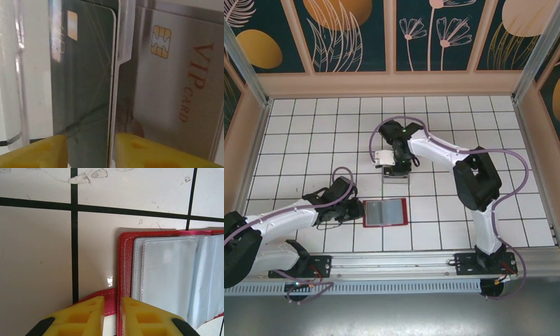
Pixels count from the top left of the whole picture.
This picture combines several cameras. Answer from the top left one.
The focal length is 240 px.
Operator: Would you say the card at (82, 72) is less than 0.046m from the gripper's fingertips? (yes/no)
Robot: Yes
